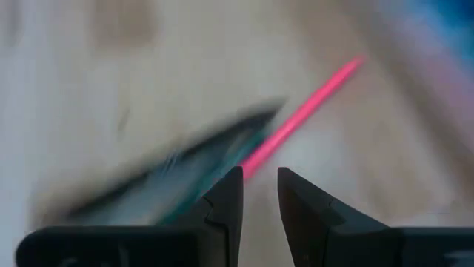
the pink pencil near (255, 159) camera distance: 5.3 inches
